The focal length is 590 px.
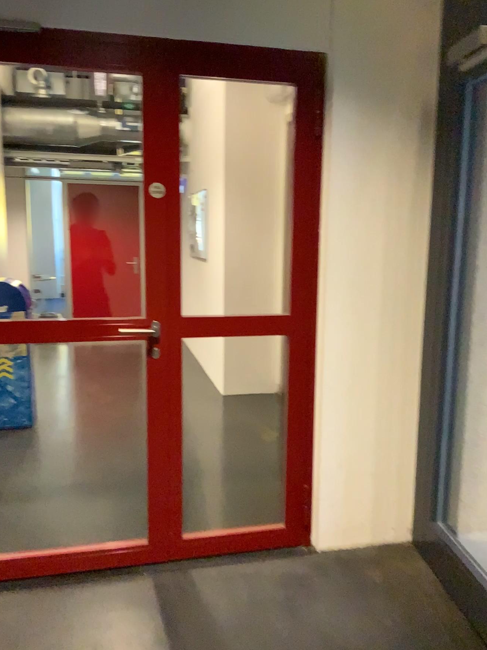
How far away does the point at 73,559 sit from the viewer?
2500 mm

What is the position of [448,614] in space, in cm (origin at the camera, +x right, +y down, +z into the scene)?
(79, 112, 227)

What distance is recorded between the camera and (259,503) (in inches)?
132

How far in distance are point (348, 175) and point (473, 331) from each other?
917mm

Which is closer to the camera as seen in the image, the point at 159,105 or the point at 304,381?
the point at 159,105

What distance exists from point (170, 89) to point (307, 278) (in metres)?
0.95

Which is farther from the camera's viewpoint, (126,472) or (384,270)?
(126,472)

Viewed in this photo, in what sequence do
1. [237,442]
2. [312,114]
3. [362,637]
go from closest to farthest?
[362,637] < [312,114] < [237,442]

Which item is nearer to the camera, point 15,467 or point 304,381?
point 304,381

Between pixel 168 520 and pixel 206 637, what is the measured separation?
58 cm

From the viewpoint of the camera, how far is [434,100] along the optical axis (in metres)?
2.47

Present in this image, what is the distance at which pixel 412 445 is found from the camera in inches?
109

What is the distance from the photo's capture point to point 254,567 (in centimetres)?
257

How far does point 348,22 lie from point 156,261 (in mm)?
1246

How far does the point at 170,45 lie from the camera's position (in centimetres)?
230

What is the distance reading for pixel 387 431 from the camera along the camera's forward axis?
2.73 meters

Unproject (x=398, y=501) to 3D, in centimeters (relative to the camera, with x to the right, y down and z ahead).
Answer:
(74, 84, 280)

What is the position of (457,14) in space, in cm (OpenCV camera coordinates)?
(80, -117, 222)

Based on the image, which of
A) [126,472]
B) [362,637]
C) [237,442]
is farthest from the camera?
[237,442]

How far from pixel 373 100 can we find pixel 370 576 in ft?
6.64

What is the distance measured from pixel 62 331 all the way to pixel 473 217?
1.82 m

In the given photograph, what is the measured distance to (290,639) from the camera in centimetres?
211

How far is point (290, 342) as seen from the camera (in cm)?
266
